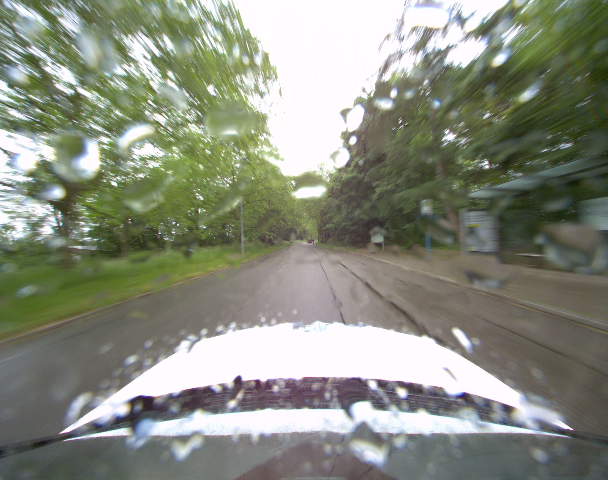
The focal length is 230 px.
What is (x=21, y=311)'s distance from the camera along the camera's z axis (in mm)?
4711

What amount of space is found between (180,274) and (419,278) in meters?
9.84

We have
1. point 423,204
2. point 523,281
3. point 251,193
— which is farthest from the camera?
point 251,193

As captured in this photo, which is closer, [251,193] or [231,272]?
[231,272]

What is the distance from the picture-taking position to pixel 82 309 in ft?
17.2

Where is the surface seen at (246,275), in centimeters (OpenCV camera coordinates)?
(-279, 164, 1035)

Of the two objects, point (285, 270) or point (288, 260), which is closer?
point (285, 270)

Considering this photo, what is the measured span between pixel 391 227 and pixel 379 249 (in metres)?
4.02

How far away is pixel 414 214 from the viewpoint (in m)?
14.3

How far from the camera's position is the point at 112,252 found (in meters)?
29.8

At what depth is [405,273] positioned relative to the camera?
9.26m

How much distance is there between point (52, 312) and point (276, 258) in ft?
51.0

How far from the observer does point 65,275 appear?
7962mm

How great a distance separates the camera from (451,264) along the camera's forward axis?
33.1ft

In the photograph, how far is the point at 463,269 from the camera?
880 cm

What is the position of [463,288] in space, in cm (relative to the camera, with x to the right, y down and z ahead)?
(427, 135, 628)

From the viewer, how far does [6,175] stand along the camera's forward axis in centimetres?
1129

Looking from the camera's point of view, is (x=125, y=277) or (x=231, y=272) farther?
(x=231, y=272)

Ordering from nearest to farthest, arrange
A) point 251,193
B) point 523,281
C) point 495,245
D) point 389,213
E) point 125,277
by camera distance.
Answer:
point 523,281
point 125,277
point 495,245
point 389,213
point 251,193

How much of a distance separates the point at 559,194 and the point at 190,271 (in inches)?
591

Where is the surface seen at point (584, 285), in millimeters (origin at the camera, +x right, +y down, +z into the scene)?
(6550, 1098, 5394)

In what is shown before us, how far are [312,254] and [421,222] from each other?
480 inches

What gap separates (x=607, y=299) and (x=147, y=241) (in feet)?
140
